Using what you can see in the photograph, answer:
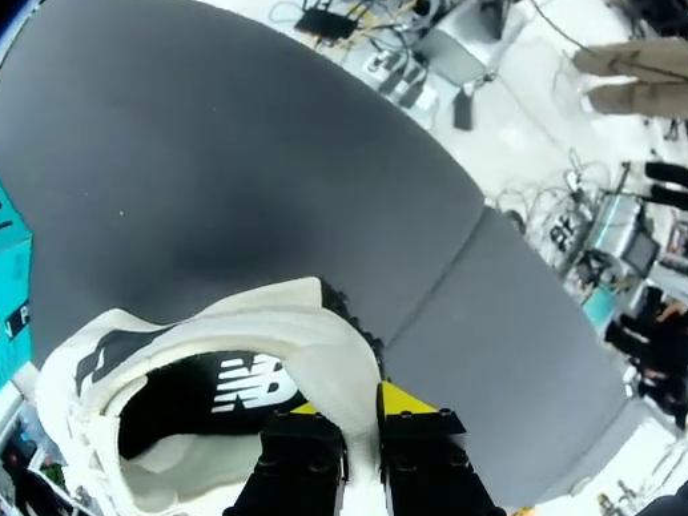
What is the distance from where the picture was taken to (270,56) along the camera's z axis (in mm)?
243

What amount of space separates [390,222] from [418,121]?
29.98 inches

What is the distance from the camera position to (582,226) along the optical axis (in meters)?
1.16

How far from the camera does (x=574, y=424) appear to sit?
0.50 m

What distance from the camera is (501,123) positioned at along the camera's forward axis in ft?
3.35

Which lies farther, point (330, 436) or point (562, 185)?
point (562, 185)

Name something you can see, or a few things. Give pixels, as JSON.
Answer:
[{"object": "white shoe", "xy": [193, 379]}]

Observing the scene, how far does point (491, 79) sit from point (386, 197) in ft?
3.31

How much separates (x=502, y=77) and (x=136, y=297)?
4.928ft

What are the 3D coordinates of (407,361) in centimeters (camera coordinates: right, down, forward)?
(8.4, 13.6, 34.8)

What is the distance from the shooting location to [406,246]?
0.31 metres

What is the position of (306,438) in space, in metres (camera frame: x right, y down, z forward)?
(-0.013, 0.056, 0.074)

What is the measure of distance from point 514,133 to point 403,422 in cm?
138.5

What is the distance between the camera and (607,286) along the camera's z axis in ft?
3.85

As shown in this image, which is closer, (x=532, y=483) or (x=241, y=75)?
(x=241, y=75)

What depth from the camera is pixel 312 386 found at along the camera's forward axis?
84 mm

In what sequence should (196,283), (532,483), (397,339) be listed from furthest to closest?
1. (532,483)
2. (397,339)
3. (196,283)

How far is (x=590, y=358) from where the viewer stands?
427 millimetres
